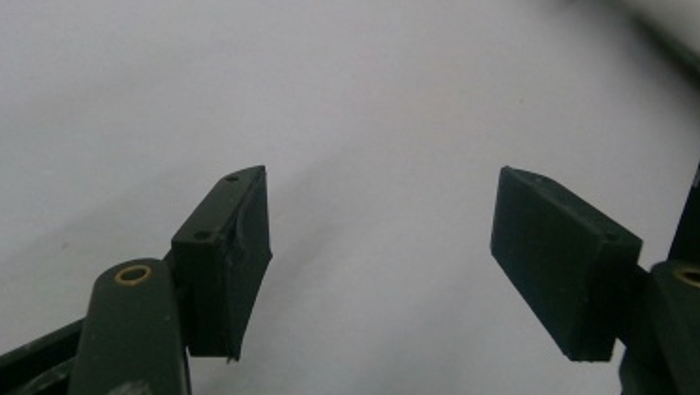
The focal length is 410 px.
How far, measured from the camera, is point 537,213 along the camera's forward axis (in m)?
0.090

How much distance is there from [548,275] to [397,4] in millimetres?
199

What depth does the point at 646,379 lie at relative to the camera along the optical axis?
0.220 ft

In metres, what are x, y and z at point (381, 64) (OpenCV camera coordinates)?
(0.016, -0.069, 0.211)

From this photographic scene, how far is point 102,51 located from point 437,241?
0.517 feet

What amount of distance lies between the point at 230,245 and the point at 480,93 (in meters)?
0.194

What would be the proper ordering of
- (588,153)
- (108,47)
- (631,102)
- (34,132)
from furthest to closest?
(631,102), (588,153), (108,47), (34,132)

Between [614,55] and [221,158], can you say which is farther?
[614,55]

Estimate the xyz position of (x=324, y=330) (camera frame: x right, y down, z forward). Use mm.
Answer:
(-9, 47, 145)

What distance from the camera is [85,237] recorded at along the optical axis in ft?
0.427

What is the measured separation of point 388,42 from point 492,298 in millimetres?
140

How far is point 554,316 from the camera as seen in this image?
8.4 cm

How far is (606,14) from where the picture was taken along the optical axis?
1.061ft

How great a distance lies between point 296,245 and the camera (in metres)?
0.154

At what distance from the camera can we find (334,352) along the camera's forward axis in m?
0.142

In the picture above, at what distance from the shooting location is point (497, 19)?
0.267m

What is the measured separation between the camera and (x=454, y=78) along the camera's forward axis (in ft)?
0.744

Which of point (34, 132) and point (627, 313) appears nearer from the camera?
point (627, 313)

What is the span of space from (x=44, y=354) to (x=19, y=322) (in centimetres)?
7.3

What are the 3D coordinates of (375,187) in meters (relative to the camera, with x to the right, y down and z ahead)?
(0.011, -0.005, 0.178)

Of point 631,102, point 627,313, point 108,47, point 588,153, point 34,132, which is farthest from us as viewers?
point 631,102

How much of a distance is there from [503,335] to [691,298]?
0.115 metres

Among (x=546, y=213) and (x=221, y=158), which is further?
(x=221, y=158)
